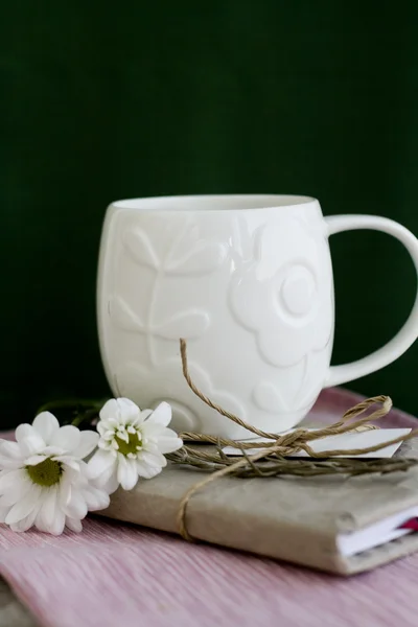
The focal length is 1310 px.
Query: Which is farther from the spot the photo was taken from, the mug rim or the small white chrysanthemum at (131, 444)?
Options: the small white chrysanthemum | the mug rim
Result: the mug rim
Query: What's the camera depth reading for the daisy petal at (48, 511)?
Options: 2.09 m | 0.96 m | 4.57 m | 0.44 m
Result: 0.44 m
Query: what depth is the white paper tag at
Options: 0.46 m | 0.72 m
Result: 0.46 m
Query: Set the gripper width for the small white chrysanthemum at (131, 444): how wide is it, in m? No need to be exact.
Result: 0.04 m
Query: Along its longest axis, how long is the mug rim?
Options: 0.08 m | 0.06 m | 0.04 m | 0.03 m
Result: 0.08 m
